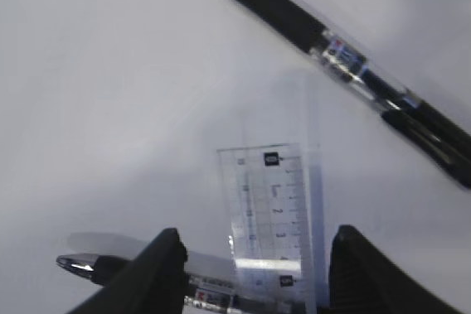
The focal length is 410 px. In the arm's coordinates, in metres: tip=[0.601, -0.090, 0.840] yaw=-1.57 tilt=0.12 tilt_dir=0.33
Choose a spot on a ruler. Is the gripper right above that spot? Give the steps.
Ruler: pixel (271, 243)
Spot straight below the gripper: (255, 200)
Gap right in the picture: about 0.006 m
Gap up in the picture: about -0.018 m
Picture right, in the arm's axes = (cos(yaw), sin(yaw)) = (cos(-1.57), sin(-1.57)) = (0.001, -1.000)
Picture up, in the arm's axes = (-sin(yaw), cos(yaw)) = (1.000, 0.001)
Move = gap right * picture right + gap up * picture up = 0.006 * (0.001, -1.000) + (-0.018) * (1.000, 0.001) = (-0.018, -0.006) m
Goal = tip + move = (0.601, -0.090) + (-0.018, -0.006) = (0.583, -0.096) m
Length of the move = sqrt((-0.018)^2 + (-0.006)^2) = 0.019 m
Lined up (within 0.02 m)? 0.019 < 0.02, so yes
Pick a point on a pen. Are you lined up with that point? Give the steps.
Pen: pixel (198, 292)
Spot straight below the gripper: (255, 200)
Gap right in the picture: about -0.023 m
Gap up in the picture: about -0.043 m
Picture right, in the arm's axes = (cos(yaw), sin(yaw)) = (cos(-1.57), sin(-1.57)) = (0.001, -1.000)
Picture up, in the arm's axes = (-sin(yaw), cos(yaw)) = (1.000, 0.001)
Move = gap right * picture right + gap up * picture up = -0.023 * (0.001, -1.000) + (-0.043) * (1.000, 0.001) = (-0.043, 0.023) m
Goal = tip + move = (0.601, -0.090) + (-0.043, 0.023) = (0.558, -0.067) m
Length of the move = sqrt((-0.043)^2 + 0.023^2) = 0.049 m
Lined up (within 0.02 m)? 0.049 >= 0.02, so no
